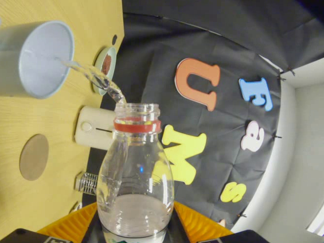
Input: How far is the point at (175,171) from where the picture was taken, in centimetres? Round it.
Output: Measured from the camera, the point at (175,171) is 90 cm away.
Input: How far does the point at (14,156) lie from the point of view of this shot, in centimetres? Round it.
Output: The range from the camera to the point at (14,156) is 17 cm.
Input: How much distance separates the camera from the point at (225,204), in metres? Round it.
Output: The depth of the point at (225,204) is 1.06 m.
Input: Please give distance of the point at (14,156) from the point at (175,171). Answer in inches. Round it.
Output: Straight-line distance, the point at (14,156) to the point at (175,171): 33 in.
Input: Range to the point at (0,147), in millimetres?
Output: The camera is separated from the point at (0,147) by 133 mm.
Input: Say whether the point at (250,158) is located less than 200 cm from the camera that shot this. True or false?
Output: true
